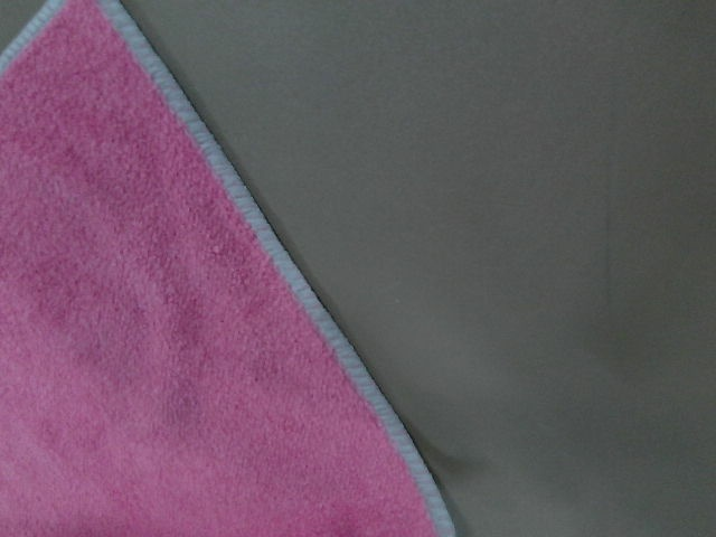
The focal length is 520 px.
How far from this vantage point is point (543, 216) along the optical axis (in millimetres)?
156

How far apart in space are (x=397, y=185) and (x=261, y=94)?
54 mm

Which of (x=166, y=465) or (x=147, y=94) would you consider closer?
(x=147, y=94)

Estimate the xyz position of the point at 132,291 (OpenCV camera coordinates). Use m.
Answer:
(-0.087, 0.009, 0.198)

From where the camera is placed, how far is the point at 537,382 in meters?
0.170

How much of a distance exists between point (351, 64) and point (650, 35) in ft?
0.274

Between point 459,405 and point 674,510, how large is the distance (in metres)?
0.077

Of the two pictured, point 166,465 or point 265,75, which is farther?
point 166,465

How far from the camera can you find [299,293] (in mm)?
182

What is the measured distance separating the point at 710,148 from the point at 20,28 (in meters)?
0.229

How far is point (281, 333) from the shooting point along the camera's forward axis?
0.610 ft

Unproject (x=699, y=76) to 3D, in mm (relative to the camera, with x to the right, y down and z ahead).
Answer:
(92, -51, 138)

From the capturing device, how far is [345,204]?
0.561 ft

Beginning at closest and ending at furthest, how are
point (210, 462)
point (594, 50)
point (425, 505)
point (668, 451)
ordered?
point (594, 50) < point (668, 451) < point (425, 505) < point (210, 462)

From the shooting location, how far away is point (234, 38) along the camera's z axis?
16.6cm

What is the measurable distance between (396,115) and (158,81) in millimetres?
83

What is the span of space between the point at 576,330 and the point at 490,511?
0.075 meters

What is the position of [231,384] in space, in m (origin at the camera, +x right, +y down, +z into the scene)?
(-0.049, 0.045, 0.197)

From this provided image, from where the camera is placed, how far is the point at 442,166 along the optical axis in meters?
0.160

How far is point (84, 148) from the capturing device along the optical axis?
188mm

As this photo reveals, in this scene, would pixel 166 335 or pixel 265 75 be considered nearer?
pixel 265 75

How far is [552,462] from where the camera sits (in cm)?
17.6

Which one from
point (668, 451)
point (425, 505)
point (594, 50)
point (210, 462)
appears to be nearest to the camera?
point (594, 50)
